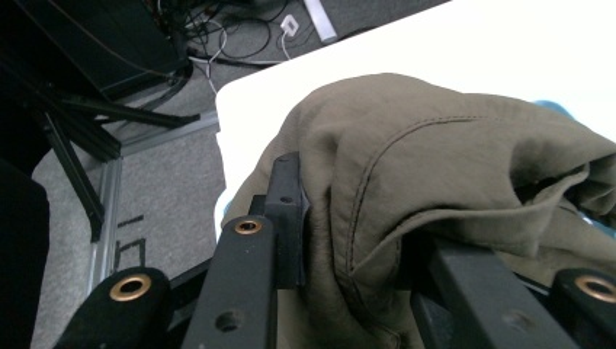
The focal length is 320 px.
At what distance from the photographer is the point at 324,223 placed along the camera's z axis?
0.087 meters

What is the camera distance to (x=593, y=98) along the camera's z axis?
0.261m

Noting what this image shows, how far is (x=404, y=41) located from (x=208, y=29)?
1.467 m

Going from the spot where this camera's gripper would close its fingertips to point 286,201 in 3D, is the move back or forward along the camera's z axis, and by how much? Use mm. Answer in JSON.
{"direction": "back", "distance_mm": 29}

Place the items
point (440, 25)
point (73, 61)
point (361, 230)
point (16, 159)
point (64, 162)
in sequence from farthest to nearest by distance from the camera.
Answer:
point (73, 61)
point (16, 159)
point (64, 162)
point (440, 25)
point (361, 230)

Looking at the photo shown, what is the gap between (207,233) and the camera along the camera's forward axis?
1015 millimetres

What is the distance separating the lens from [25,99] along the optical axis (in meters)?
0.956

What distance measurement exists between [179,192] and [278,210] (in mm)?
1126

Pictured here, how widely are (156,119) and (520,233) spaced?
1.327m

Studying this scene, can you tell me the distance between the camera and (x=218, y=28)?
156.3 centimetres

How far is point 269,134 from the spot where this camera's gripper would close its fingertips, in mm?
227

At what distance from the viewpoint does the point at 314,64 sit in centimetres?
38.4

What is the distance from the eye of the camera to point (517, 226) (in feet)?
0.224

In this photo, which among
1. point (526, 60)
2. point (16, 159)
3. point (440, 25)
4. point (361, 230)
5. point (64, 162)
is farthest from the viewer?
point (16, 159)

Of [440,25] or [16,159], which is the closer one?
[440,25]

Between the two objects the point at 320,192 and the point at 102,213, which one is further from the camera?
the point at 102,213

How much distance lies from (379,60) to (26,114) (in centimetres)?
125.1

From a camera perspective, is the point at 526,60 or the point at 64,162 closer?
the point at 526,60

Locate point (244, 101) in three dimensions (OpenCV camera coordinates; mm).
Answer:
(-75, -87, 375)

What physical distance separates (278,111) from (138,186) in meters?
1.015

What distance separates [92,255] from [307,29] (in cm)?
123.0

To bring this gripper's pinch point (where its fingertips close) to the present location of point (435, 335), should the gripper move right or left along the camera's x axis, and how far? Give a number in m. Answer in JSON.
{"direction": "right", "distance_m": 0.019}

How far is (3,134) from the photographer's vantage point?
104.1cm

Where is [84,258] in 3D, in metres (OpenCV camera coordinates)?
(-0.751, 0.282, 1.054)

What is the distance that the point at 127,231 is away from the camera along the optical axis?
1075 mm

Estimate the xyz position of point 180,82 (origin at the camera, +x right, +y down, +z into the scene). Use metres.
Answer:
(-0.568, -0.412, 1.405)

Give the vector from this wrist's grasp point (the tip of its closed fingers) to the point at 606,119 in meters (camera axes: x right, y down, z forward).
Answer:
(0.228, -0.051, 0.136)
